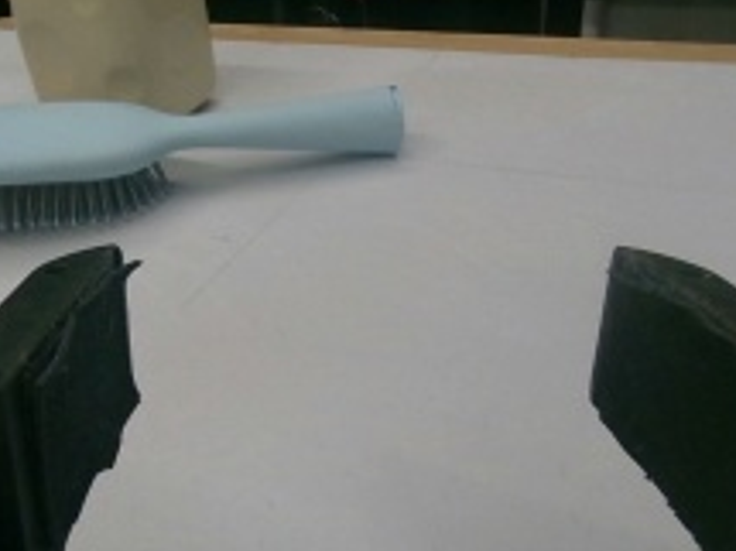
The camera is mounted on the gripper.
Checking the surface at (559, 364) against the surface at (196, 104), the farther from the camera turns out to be the surface at (196, 104).
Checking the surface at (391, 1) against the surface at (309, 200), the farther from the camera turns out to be the surface at (391, 1).
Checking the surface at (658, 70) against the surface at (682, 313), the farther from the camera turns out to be the surface at (658, 70).
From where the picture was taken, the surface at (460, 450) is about 20.1 cm away.
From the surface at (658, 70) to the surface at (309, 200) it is 21.8 cm.
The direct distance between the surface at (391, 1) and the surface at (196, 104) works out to 162.7 cm.
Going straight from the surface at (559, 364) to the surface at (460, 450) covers 4.5 cm.
